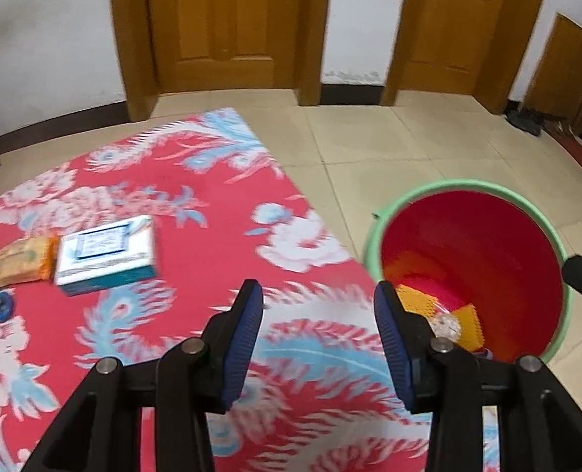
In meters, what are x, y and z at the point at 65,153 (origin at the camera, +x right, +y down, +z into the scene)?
(-1.165, -0.383, 1.208)

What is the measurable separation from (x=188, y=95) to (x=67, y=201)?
148.8cm

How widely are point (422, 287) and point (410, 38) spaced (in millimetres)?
1334

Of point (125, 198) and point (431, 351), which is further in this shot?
point (125, 198)

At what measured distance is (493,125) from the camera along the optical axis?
1.502 metres

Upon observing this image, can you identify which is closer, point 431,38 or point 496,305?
point 496,305

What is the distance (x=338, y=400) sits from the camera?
16.6cm

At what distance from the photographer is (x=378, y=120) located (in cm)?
140.9

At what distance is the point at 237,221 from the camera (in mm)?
253

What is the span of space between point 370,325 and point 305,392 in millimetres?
63

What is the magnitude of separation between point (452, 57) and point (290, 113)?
3.786ft

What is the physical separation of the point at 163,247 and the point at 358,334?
0.163 metres

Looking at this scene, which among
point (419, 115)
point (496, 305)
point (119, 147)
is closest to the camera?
point (119, 147)

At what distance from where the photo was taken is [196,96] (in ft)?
4.950

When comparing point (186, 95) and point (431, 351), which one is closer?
point (431, 351)

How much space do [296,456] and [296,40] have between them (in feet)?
5.359

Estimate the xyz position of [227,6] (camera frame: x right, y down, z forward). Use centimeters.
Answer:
(-35.0, -111.8, 117.7)

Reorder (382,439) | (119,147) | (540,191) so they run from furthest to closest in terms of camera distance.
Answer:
(540,191)
(119,147)
(382,439)

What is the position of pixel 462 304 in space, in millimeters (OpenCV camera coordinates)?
(284, 123, 448)

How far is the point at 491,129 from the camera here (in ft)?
4.809

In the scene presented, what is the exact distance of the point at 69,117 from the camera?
1.229m

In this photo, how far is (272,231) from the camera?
0.813ft

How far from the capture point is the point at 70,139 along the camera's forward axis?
127.7 cm
